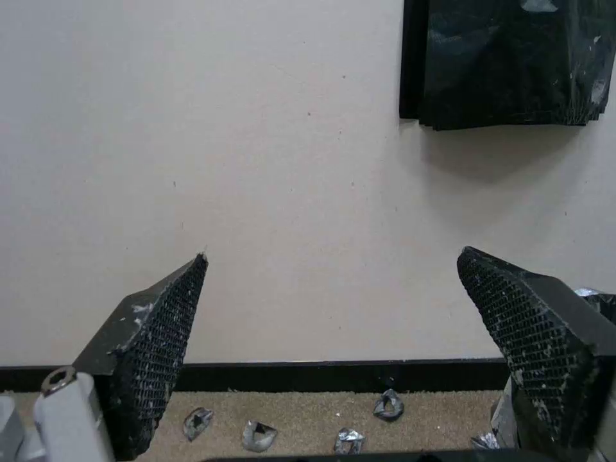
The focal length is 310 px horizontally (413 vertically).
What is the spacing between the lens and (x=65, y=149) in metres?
0.589

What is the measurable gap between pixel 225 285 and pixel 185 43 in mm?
339

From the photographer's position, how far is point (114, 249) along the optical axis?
24.77 inches

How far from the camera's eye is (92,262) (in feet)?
2.100

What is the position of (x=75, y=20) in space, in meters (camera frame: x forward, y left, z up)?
(0.536, 0.404, 0.275)

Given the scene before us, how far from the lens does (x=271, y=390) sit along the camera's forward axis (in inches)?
26.25

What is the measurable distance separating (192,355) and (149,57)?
1.466 ft

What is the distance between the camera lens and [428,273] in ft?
1.932

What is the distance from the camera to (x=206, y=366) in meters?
0.671

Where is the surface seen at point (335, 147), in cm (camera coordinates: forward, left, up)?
(54.8, -4.8, 11.2)

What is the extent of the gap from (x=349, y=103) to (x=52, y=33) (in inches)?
20.77

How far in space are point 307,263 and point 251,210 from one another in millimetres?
130

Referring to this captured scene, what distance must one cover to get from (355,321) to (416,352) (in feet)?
0.441

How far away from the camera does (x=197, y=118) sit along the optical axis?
0.556 m

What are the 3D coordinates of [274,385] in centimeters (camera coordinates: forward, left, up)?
(66.4, 7.3, -24.5)

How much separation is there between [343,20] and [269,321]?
0.437 meters

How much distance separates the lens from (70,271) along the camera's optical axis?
0.649m

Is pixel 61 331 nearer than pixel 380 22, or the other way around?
pixel 380 22

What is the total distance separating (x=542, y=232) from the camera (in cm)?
55.1
